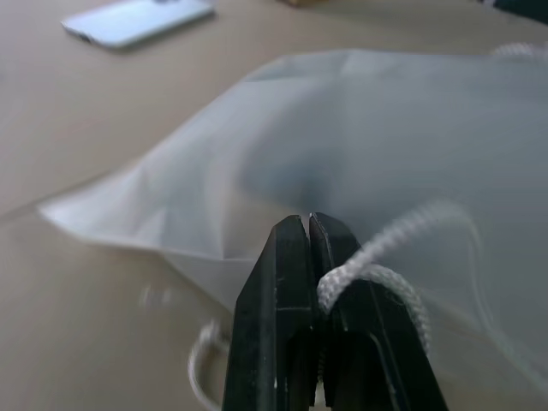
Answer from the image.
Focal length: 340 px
Prompt: distance camera the spot at pixel (285, 246)
I need it in cm. Answer in JSON.
Response: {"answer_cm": 7.1}

Prompt: Along the viewing direction, how far away is the spot at pixel (322, 367)? I need it in cm. Answer in JSON.
Response: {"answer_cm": 6.2}

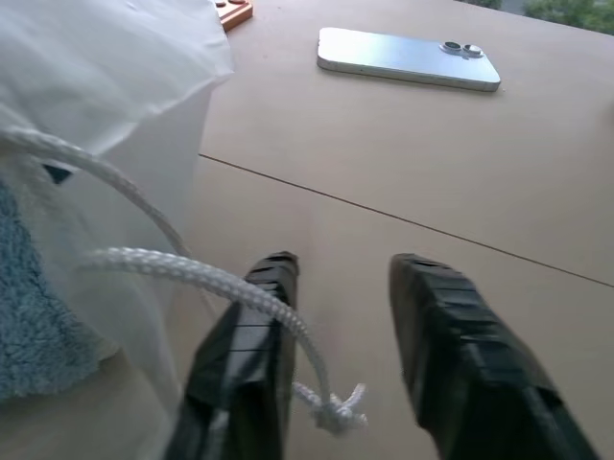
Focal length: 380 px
Prompt: distance camera the small frayed knot @ (334, 413)
I need it in cm. Answer in JSON.
Response: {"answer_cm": 8.8}

Prompt: Along the viewing direction, how far away is the spot at pixel (508, 156)? I need it in cm. Answer in JSON.
Response: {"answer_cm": 26.6}

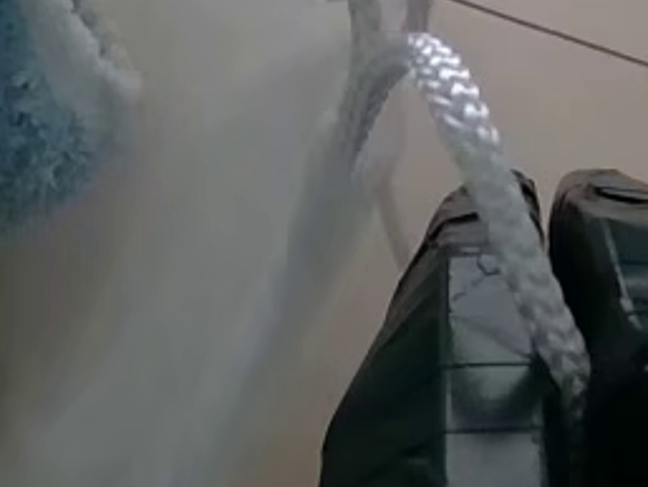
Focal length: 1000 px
Prompt: distance camera the spot at pixel (452, 79)
I need it in cm. Answer in JSON.
Response: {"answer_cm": 7.8}

Prompt: Along the viewing direction, how far away is the spot at pixel (8, 26)? I need it in cm. Answer in JSON.
Response: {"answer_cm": 14.0}

